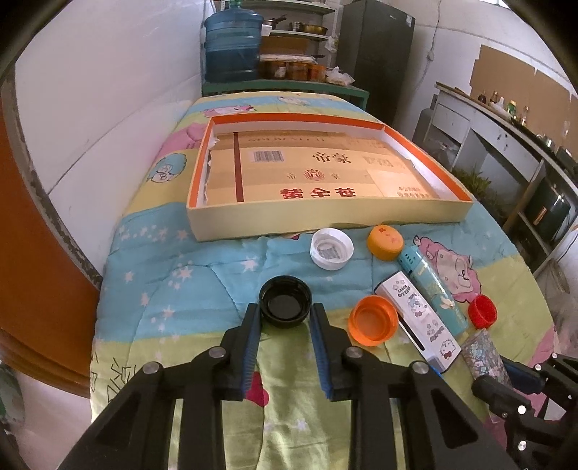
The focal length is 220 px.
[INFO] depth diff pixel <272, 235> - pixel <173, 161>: -74 millimetres.
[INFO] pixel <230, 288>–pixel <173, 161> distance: 202 millimetres.
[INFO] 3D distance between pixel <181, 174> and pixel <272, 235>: 141 millimetres.
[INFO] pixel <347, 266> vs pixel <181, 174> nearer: Pixel <347, 266>.
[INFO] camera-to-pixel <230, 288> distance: 135 millimetres.
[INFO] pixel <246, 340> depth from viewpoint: 88 millimetres.
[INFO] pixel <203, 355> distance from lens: 76 millimetres.
